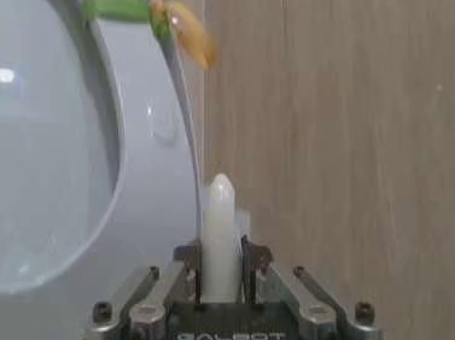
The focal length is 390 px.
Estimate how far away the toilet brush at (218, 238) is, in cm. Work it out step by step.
Real size ≈ 1.9 cm
Edges: (200, 238), (240, 238)
Size in the image = 240 − 200 = 40 px
Depth = focal length × real size ÷ size in the image = 390 × 1.9 ÷ 40 = 18.5 cm
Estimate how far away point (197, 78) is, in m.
0.973
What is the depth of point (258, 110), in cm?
80.8
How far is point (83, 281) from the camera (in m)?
0.335
